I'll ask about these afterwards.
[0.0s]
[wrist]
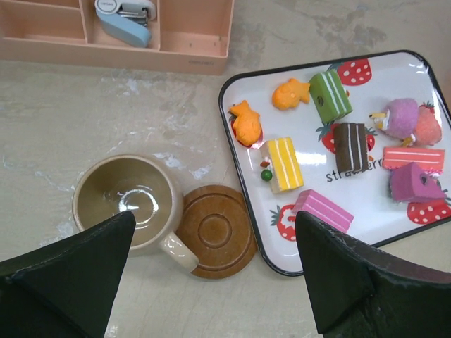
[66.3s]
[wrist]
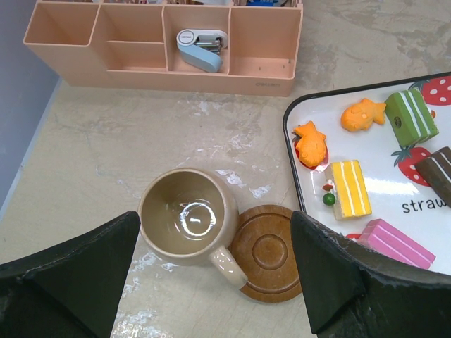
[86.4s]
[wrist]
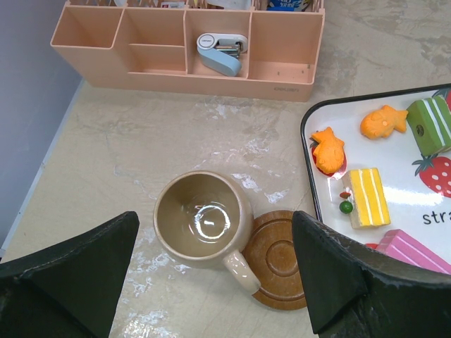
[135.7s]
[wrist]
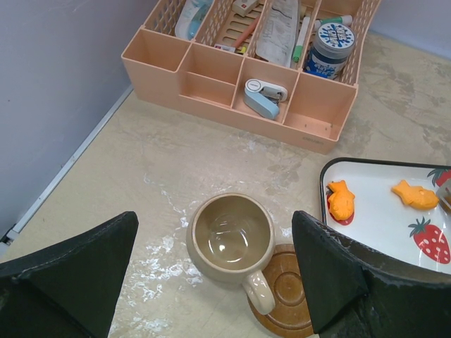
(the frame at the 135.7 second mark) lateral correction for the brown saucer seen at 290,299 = right
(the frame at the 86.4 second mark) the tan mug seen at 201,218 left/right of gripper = left
